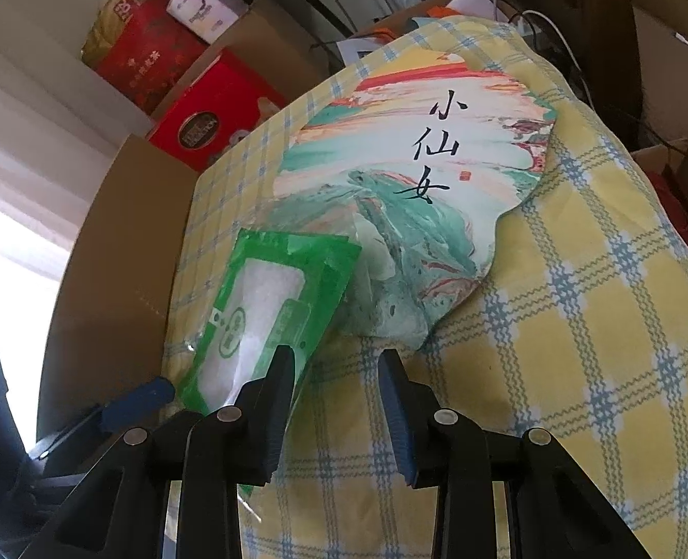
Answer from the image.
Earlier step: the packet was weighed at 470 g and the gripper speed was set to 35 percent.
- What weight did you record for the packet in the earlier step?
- I recorded a weight of 470 g for the packet.
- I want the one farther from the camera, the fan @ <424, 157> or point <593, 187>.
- the fan @ <424, 157>
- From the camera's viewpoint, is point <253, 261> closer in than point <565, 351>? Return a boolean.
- false
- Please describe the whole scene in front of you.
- My black gripper is over a surface covered with a yellow and blue checked cloth. A hand fan with black Chinese characters lies on it, next to a green and white packet in clear plastic. Cardboard boxes and red packages sit around the edges, and bright light comes in past a pale curtain on the left.
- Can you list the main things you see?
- I see a painted hand fan, a green and white packet, a yellow checked cloth, cardboard boxes, red packages and my black gripper fingers.
